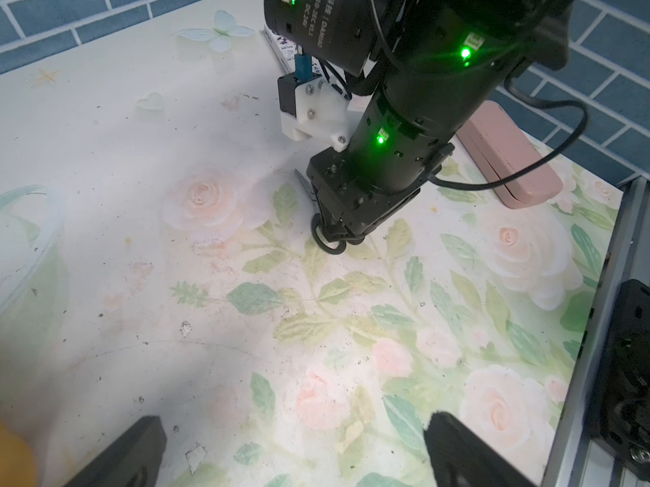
Q1. distance from camera to point <28, 273>? Reply in plain English.
A1. About 21.7 cm from the camera.

Q2. Can you tell how much farther the camera is from point <133, 104> than from point <12, 188>? Reply in plain English.
A2. I'd say 8.0 cm.

Q3. Estimate the camera's range to point <462, 294>. Reply in plain English.
A3. Estimated at 30.9 cm.

